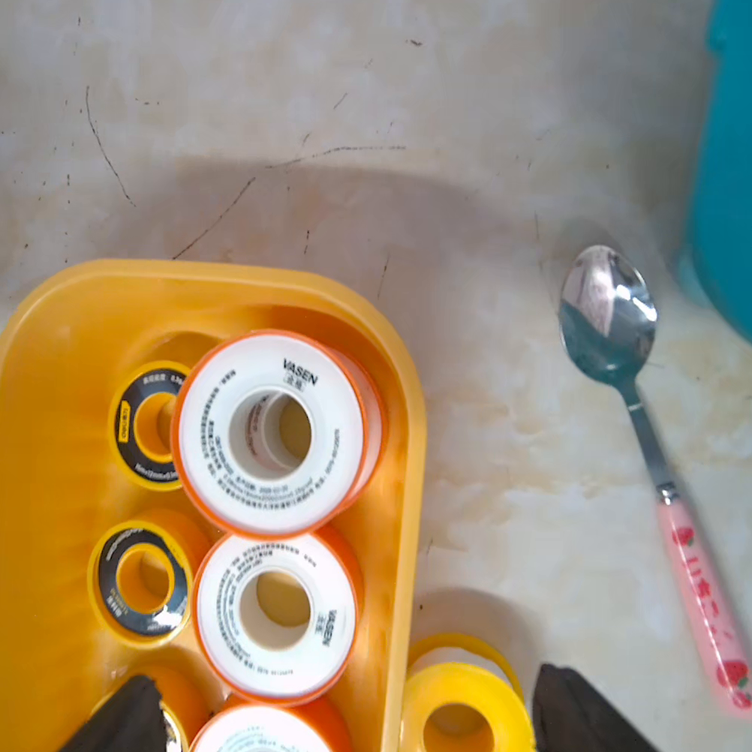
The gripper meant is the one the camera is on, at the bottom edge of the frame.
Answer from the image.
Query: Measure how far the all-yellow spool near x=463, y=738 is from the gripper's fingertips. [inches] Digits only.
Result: 6.2
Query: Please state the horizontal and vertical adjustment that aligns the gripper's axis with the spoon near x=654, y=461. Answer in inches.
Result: 4.8 right, 0.8 down
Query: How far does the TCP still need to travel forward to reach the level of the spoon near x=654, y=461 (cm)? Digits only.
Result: 11.5
